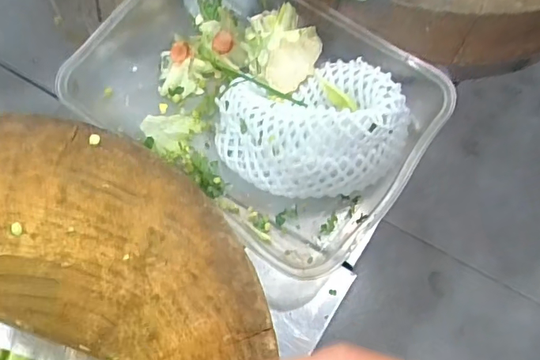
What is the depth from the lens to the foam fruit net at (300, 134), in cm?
46.9
